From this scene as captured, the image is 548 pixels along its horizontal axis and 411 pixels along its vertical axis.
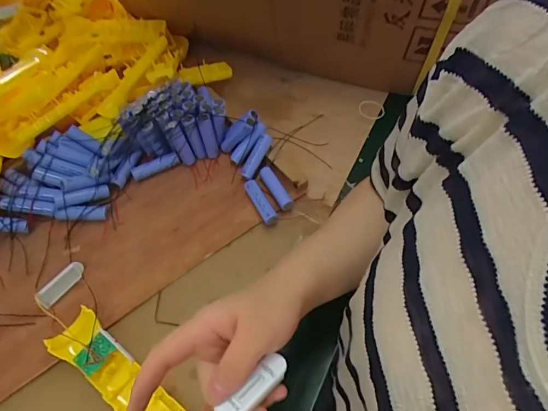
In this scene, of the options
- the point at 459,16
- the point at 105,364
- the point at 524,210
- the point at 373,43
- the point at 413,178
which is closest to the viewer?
the point at 524,210

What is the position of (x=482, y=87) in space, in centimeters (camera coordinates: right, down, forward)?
(12.2, -6.9, 23.5)

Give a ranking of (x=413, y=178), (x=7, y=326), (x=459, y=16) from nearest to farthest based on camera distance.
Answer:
(x=413, y=178)
(x=7, y=326)
(x=459, y=16)

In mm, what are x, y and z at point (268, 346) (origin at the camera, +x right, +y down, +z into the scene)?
(-4, 103, 294)

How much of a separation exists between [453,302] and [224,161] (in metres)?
0.395

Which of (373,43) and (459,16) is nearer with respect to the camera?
(459,16)

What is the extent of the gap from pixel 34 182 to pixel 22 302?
156mm

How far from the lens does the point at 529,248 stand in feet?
0.639

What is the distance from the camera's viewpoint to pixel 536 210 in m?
0.197

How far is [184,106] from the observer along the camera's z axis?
53.1cm

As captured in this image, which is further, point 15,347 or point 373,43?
point 373,43

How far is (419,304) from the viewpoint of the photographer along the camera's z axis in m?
0.248

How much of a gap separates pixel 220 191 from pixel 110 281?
6.92 inches

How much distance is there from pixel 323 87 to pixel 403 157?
0.382 m

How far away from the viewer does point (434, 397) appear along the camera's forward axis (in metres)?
0.230

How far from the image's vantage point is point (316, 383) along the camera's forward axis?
44.3 centimetres

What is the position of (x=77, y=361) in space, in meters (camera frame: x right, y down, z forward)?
(-0.196, 0.156, 0.400)

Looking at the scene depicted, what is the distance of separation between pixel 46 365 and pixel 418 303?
1.244ft

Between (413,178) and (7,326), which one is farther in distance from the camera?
(7,326)

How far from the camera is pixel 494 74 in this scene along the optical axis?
22.9 centimetres

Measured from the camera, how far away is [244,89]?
653 millimetres

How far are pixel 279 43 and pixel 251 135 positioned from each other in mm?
178

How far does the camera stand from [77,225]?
508mm
